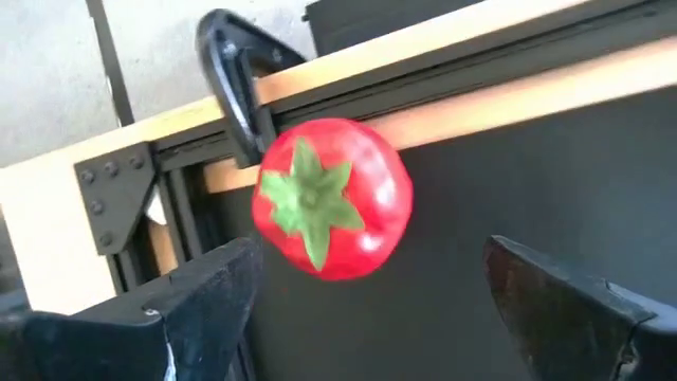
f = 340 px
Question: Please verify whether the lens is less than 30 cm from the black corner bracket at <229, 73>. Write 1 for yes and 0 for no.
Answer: 1

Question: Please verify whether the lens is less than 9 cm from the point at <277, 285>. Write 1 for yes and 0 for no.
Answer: 0

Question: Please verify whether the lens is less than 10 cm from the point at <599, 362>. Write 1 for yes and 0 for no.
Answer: 1

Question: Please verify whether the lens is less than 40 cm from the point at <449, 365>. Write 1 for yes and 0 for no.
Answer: 1

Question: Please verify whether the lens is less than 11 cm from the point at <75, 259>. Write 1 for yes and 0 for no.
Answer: 0

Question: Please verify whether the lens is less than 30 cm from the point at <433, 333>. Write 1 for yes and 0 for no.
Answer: 1

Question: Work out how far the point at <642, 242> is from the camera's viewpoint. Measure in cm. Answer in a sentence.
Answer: Looking through the camera, the point at <642, 242> is about 14.6 cm away.

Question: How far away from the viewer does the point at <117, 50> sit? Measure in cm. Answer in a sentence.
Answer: The camera's distance to the point at <117, 50> comes out to 105.8 cm.

